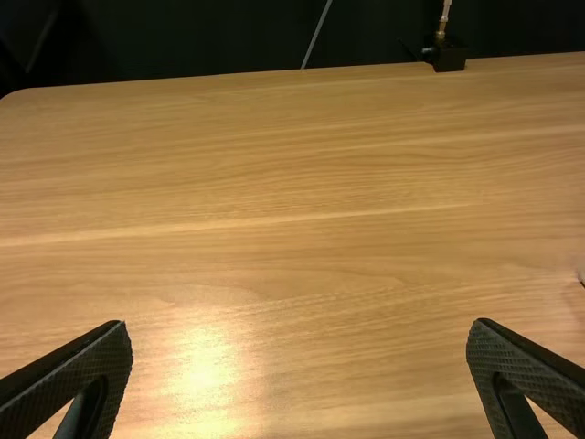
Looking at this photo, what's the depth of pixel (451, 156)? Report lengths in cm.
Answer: ~37.6 centimetres.
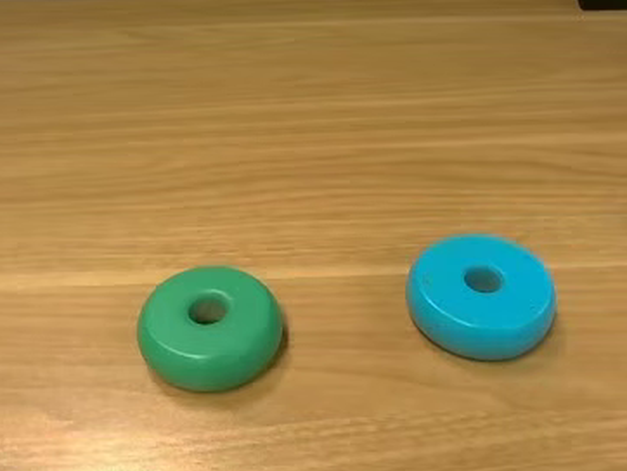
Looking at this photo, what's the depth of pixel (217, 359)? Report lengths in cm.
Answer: ~25.0 centimetres.
